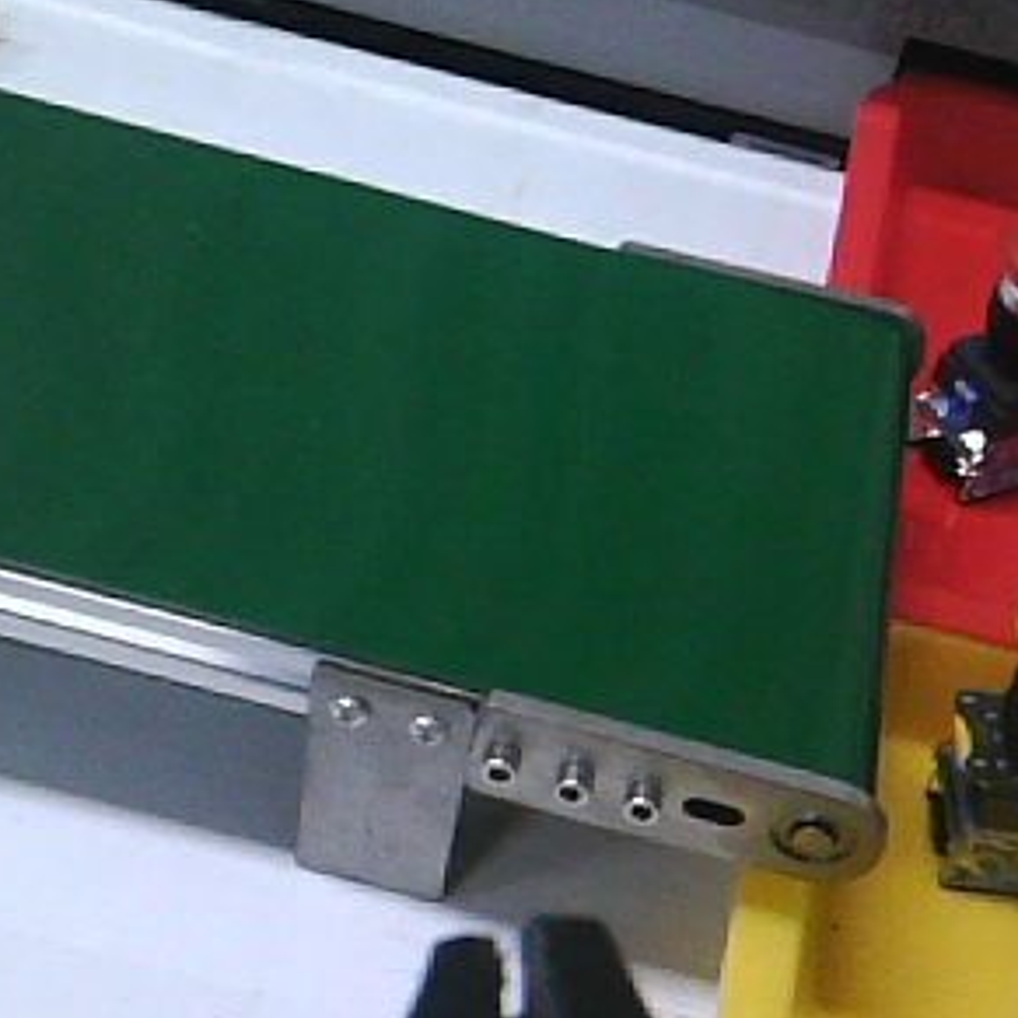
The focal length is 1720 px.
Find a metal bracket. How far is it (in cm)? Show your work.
Pixel: (393, 736)
Edge pixels: (306, 764), (464, 795)
Size in pixels = √((464 - 306)² + (795 - 764)²) = 161 px
Physical size ≈ 3.3 cm
Distance from the camera = focal length · physical size / size in pixels = 1720 · 3.3 / 161 = 35.3 cm
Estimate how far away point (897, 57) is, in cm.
56.6
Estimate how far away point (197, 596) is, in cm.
33.6
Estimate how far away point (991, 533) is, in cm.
48.1
